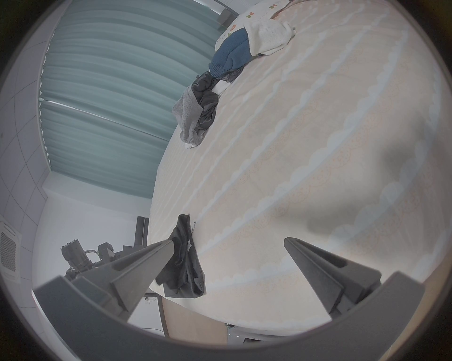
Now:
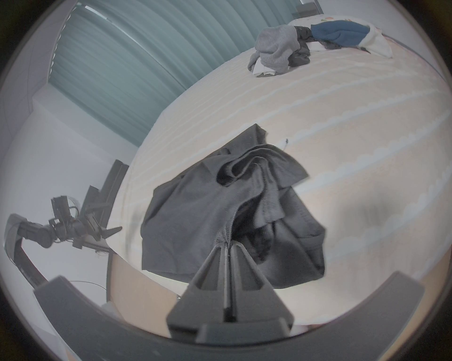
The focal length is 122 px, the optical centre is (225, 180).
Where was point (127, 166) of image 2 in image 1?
[148, 220]
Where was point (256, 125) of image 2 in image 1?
[180, 215]
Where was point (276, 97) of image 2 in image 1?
[194, 179]
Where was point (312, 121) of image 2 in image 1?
[202, 206]
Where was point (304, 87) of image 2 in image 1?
[204, 165]
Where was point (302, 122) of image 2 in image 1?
[199, 207]
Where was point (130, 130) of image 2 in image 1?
[140, 188]
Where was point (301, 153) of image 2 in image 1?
[198, 231]
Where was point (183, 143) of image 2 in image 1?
[168, 214]
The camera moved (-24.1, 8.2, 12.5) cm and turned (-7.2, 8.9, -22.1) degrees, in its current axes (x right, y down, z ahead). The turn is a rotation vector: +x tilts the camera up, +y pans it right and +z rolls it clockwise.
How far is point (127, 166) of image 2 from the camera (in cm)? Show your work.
In image 1: (148, 220)
Lens distortion: too large to triangulate
Estimated depth: about 188.7 cm
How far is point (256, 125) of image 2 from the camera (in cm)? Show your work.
In image 1: (180, 215)
Lens distortion: too large to triangulate
Estimated depth: about 17.7 cm
